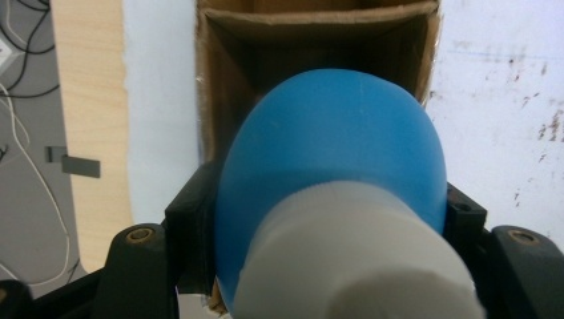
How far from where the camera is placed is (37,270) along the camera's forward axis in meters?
1.156

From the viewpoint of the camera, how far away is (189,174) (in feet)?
1.045

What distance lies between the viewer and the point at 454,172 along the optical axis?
29.7 centimetres

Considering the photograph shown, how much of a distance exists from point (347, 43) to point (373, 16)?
9.7 centimetres

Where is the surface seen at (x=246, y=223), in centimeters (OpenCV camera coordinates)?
(-0.9, 1.7, 7.6)

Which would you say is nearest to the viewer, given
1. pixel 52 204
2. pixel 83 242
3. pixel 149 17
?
pixel 149 17

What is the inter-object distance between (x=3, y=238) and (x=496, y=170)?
159.1 centimetres

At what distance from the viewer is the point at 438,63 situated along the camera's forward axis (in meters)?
0.272

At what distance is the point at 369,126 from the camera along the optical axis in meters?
0.076

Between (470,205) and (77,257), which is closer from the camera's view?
(470,205)

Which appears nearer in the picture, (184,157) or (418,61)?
(418,61)

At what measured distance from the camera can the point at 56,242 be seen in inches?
44.07

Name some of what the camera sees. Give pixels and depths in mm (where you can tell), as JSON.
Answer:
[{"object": "blue bottle", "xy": [333, 165], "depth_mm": 72}, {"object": "white cap", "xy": [353, 259]}]

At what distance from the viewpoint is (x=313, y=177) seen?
0.072 metres

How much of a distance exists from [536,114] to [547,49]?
6.0 centimetres

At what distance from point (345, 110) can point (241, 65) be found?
145mm

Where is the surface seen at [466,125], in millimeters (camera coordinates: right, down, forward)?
(182, -34, 285)

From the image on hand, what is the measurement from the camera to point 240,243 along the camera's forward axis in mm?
77
